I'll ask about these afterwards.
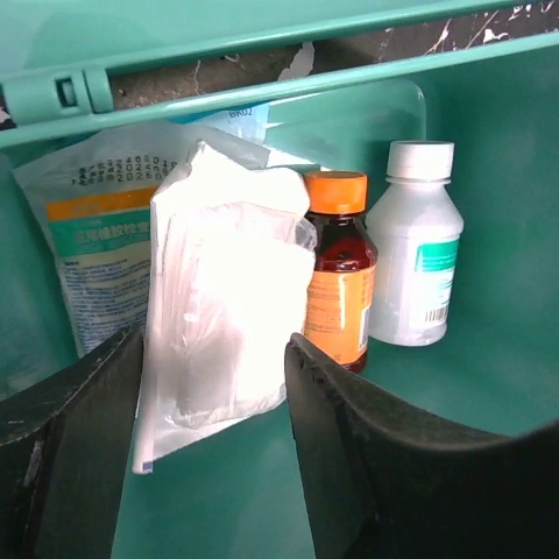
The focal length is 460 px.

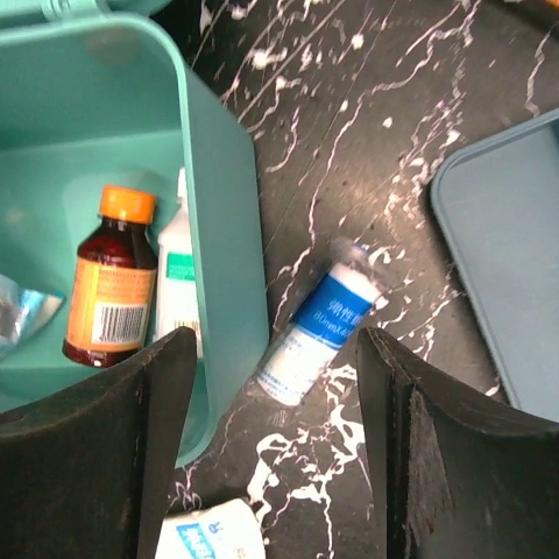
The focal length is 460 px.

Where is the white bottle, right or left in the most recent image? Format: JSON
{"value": "left"}
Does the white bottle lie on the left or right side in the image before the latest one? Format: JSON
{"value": "right"}
